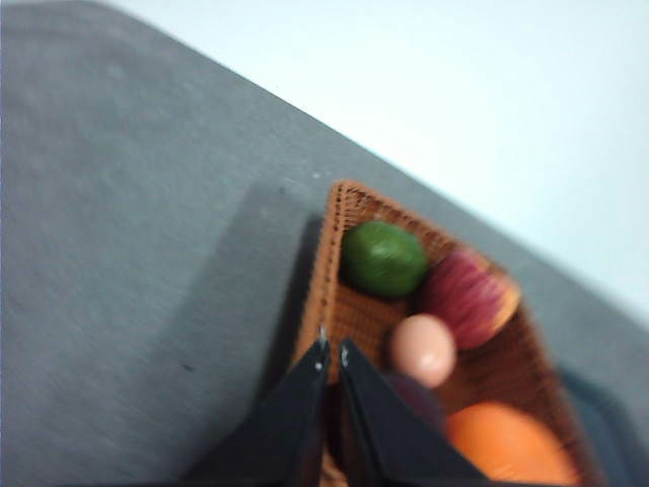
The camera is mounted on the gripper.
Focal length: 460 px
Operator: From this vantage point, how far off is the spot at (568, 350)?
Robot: The spot at (568, 350) sits about 53.7 cm away.
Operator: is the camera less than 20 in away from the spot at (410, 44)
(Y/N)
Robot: N.
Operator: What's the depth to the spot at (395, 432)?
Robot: Roughly 8.1 cm from the viewpoint.
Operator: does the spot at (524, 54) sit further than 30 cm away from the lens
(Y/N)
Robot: Y.
